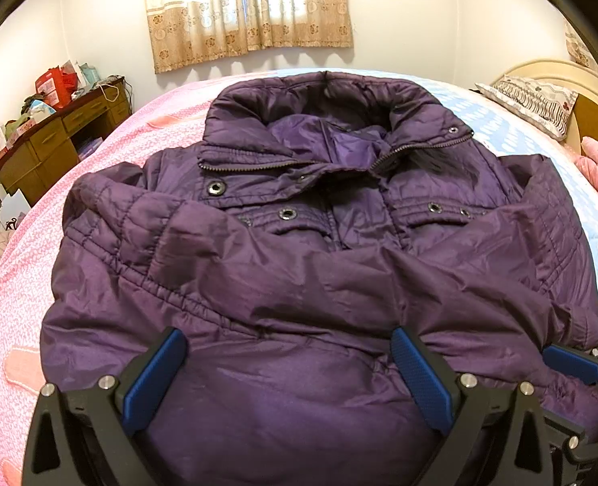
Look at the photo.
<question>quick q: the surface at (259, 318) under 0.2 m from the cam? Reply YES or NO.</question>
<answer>YES</answer>
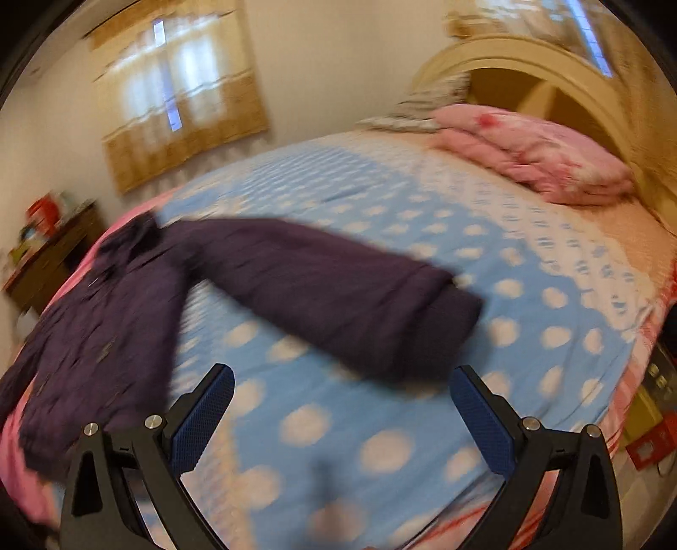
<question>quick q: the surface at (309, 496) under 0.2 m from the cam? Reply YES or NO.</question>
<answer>YES</answer>
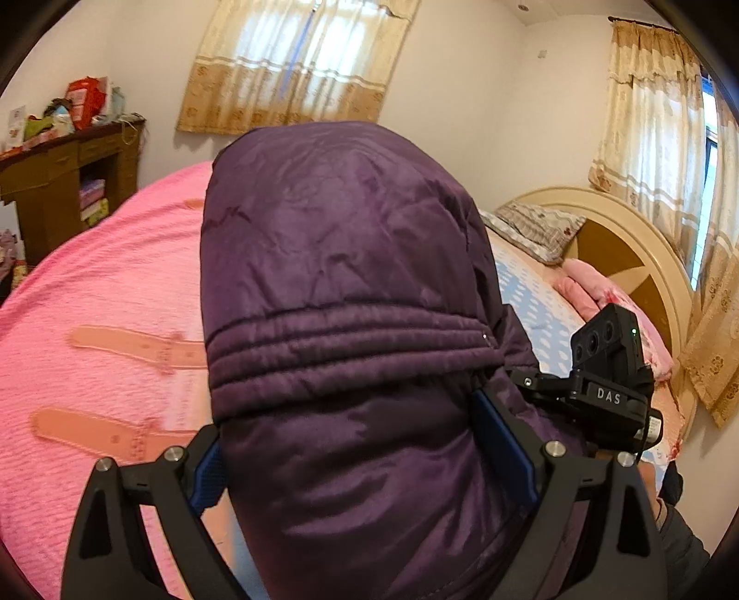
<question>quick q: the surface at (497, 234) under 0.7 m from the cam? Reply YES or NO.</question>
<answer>NO</answer>
